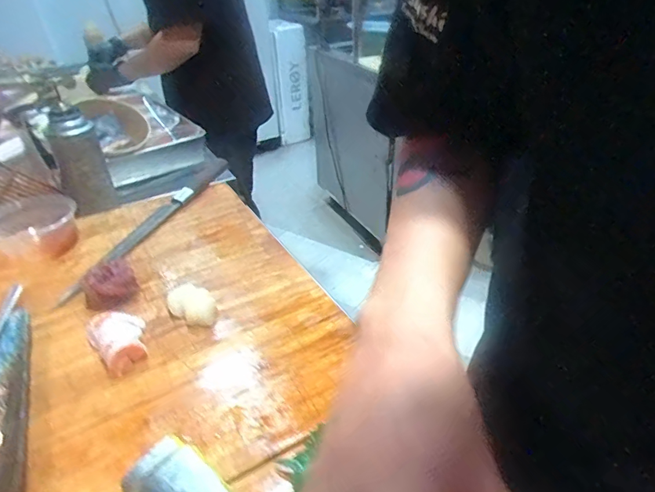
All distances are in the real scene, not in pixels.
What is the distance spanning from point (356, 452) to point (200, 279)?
388 mm

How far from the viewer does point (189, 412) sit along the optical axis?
36.6 cm

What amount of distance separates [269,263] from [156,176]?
0.402 meters

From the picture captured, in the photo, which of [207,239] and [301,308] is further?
[207,239]

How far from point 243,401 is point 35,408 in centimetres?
18.0

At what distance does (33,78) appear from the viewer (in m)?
1.540

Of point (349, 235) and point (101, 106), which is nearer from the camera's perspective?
point (101, 106)

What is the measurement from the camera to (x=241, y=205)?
660 mm

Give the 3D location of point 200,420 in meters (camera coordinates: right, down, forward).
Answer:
(-0.105, 0.145, 0.358)

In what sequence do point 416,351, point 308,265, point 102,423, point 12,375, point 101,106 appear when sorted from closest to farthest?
point 416,351 < point 102,423 < point 12,375 < point 101,106 < point 308,265

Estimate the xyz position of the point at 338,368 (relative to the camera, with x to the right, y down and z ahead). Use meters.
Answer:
(0.010, 0.112, 0.398)

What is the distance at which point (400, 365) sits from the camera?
195mm

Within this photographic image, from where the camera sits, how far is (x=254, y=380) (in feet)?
1.286

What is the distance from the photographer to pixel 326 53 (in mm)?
1872

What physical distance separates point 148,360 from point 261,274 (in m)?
0.163

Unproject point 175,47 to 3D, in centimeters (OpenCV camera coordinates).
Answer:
(-41.2, -54.0, 117.6)

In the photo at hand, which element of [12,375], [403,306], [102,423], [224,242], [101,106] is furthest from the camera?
[101,106]

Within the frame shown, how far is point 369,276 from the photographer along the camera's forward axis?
2.083m

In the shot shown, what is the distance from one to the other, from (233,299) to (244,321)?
0.123ft

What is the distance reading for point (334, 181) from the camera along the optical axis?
6.978 feet

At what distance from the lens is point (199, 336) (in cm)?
44.0

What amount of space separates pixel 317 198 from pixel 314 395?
180.8 centimetres

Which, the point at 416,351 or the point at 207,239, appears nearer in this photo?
the point at 416,351
